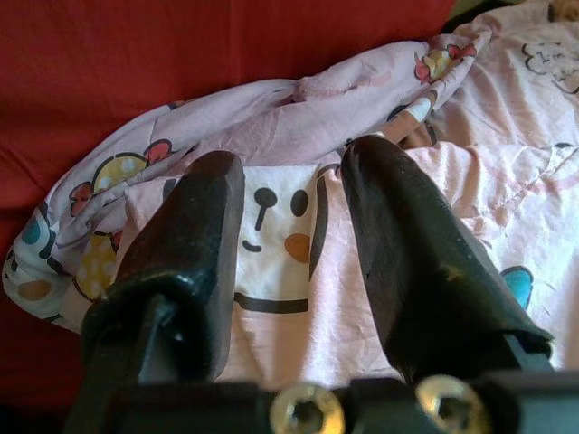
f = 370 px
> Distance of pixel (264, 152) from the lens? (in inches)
~14.1 inches
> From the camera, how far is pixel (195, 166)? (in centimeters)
~8.3 centimeters
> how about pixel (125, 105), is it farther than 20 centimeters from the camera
Yes
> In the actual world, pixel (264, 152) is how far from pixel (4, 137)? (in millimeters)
~227 millimeters
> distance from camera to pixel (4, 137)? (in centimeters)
~31.1 centimeters
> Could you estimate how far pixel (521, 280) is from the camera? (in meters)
~0.310 meters
